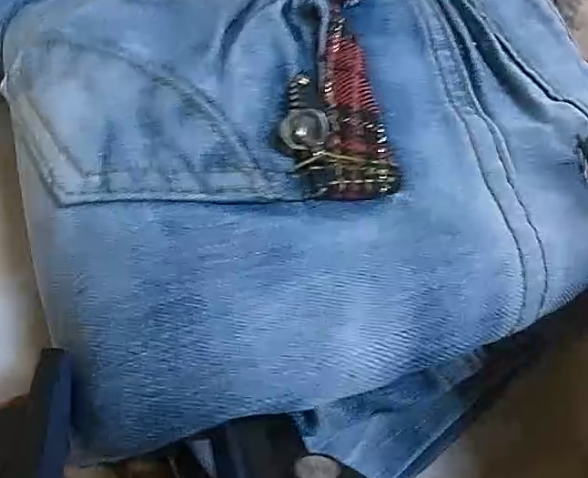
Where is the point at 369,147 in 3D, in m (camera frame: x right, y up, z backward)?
(0.020, 0.023, -0.145)

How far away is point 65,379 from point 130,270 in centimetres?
2.8

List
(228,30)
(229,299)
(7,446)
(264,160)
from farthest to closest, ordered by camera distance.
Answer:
(228,30) → (264,160) → (229,299) → (7,446)

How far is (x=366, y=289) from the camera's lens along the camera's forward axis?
128 mm

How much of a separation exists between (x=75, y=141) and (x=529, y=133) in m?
0.14

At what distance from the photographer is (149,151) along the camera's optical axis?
137 mm

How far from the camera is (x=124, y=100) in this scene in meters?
0.14

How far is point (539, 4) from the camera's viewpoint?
0.21 metres

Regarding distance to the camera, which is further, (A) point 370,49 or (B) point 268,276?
(A) point 370,49

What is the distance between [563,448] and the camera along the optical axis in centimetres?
18.3

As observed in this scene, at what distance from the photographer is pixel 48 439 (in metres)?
0.08

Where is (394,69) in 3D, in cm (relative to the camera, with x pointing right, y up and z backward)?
(3.5, 5.3, -17.5)

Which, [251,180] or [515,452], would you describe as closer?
[251,180]

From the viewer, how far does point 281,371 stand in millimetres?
112

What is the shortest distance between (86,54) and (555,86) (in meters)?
0.16

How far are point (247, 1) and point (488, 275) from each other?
11.2 cm

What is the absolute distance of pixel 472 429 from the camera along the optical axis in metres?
0.18

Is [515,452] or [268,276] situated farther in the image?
[515,452]

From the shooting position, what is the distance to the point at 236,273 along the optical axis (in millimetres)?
122

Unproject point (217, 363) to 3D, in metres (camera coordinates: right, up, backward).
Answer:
(-0.014, -0.025, -0.109)

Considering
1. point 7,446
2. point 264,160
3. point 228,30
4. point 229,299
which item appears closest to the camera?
point 7,446

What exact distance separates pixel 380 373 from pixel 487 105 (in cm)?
10.0
